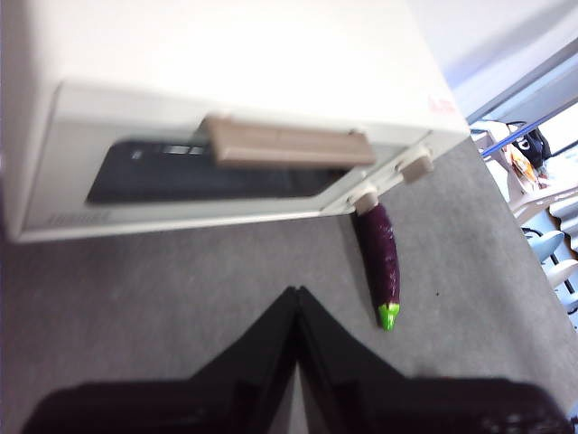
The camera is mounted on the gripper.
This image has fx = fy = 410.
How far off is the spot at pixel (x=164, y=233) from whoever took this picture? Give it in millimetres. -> Close to 392 millimetres.
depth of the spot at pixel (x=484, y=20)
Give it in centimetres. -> I'd estimate 97 centimetres.
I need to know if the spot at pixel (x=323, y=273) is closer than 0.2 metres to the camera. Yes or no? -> no
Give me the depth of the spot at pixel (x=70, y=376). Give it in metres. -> 0.30 metres from the camera.
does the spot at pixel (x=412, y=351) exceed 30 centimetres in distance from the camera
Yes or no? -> yes
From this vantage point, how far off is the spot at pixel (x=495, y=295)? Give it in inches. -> It's roughly 26 inches from the lens.
